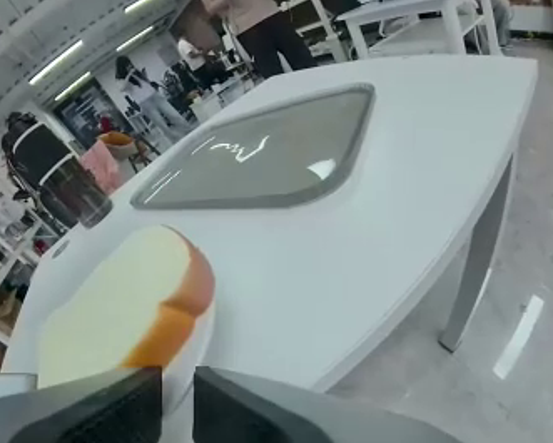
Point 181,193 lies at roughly 13.0 in from the camera.
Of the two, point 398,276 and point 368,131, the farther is point 368,131.
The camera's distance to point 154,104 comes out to 125.6 in.
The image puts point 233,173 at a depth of 12.3 in.
